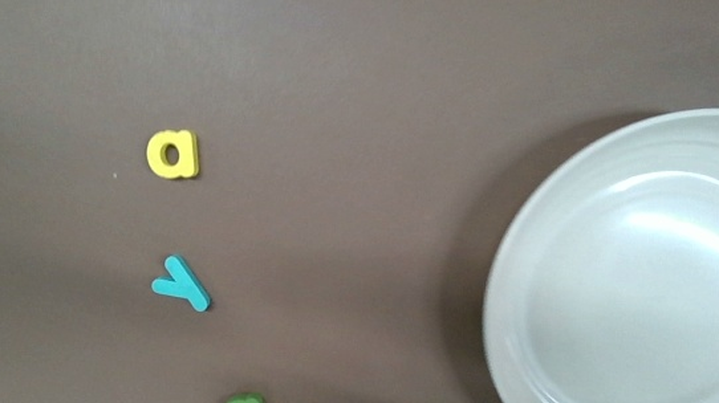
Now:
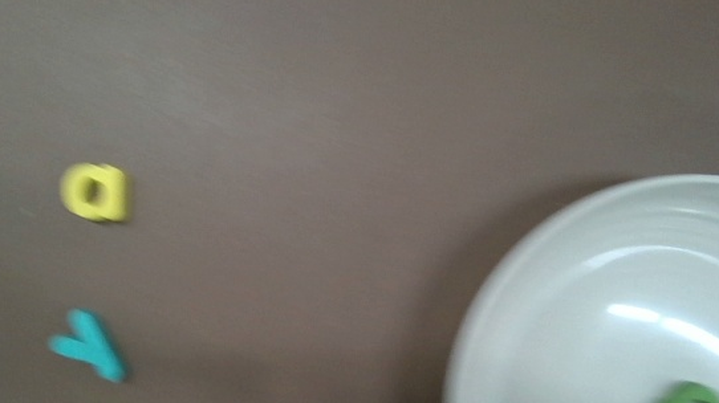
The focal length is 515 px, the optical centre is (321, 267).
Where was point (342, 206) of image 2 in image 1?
[387, 151]
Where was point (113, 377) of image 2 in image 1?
[203, 308]
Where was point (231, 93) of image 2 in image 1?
[282, 54]
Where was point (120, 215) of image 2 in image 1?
[195, 173]
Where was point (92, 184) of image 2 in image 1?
[169, 148]
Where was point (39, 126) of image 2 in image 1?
[115, 98]
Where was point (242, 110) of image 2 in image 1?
[293, 70]
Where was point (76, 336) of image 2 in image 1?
[169, 277]
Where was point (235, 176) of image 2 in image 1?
[291, 131]
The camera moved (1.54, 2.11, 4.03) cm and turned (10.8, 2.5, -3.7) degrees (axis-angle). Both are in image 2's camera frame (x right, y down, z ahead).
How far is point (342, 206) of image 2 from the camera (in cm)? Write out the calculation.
Match in image 1: (387, 151)
Lens distortion: small
With the camera's turn undone = (387, 151) rotated by (-10.8, -2.5, 3.7) degrees = (367, 254)
Parallax in y = 254 − 206 = 48 px
Pixels from centre = 254 − 267 = -13 px
Depth = (focal length × move down − pixels from centre × move ahead) ÷ parallax = (515 × 2.11 − (-13) × 4.03) ÷ 48 = (1086.65 − (-52.39)) ÷ 48 = 1139.04 ÷ 48 = 23.7 cm
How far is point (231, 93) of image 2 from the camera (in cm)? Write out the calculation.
Match in image 1: (282, 54)
Lens distortion: small
With the camera's turn undone = (282, 54) rotated by (-10.8, -2.5, 3.7) degrees = (272, 157)
Parallax in y = 157 − 93 = 64 px
Pixels from centre = 157 − 267 = -110 px
Depth = (focal length × move down − pixels from centre × move ahead) ÷ parallax = (515 × 2.11 − (-110) × 4.03) ÷ 64 = (1086.65 − (-443.3)) ÷ 64 = 1529.95 ÷ 64 = 23.9 cm
